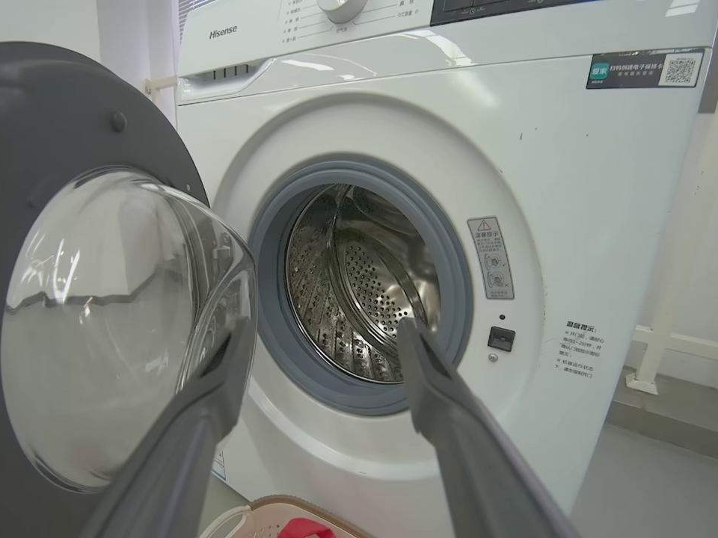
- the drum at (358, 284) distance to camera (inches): 31
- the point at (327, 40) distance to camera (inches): 15
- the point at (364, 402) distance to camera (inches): 19
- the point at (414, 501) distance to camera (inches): 18
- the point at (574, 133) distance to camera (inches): 12
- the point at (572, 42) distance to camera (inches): 12
